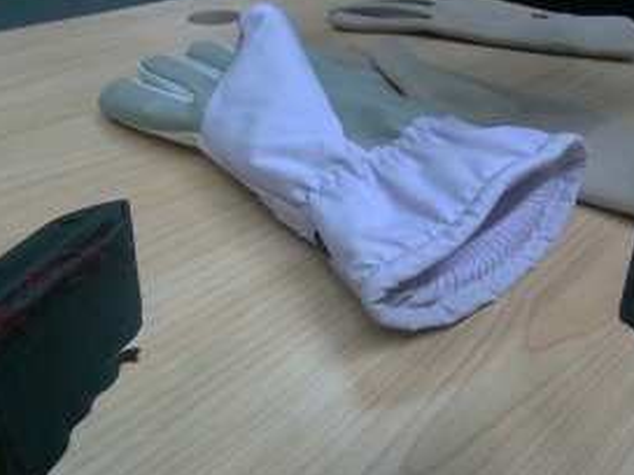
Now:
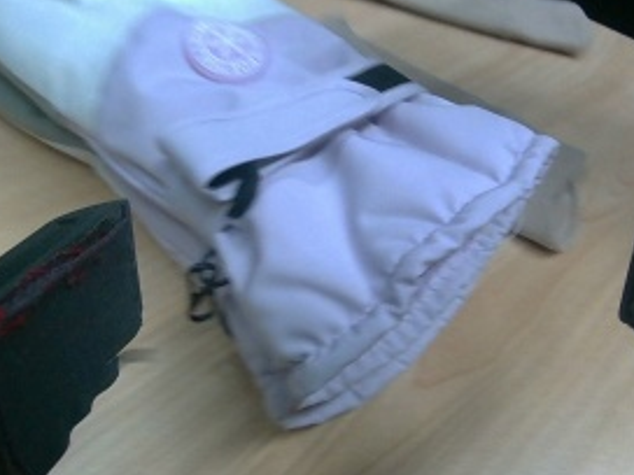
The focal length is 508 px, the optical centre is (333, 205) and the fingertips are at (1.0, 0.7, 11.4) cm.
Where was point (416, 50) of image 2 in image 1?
[473, 69]
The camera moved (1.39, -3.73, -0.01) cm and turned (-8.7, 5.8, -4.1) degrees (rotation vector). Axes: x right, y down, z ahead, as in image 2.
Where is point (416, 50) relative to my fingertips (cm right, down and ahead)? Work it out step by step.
Same point in image 1: (473, 69)
Lens distortion: small
With the camera's turn undone = (473, 69) rotated by (8.7, -5.8, 4.1) degrees = (437, -4)
Shift in y = -4 - 50 = -54 px
Pixels from centre = -4 - 205 = -209 px
Depth = (focal length · move down - pixels from centre · move ahead) / shift = (508 · (-3.73) - (-209) · (-0.01)) / (-54) = (-1894.84 - 2.09) / (-54) = -1896.93 / (-54) = 35.1 cm
Right of the camera = (x - centre x) · depth / focal length = (416 - 333) · 35.1 / 508 = 5.7 cm
Down from the camera = (y - centre y) · depth / focal length = (50 - 205) · 35.1 / 508 = -10.7 cm
From the fingertips = (right, down, depth) - fingertips = (5.7, -10.7, 35.1) - (1.0, 0.7, 11.4) = (4.7, -11.4, 23.7) cm
Between the fingers? no
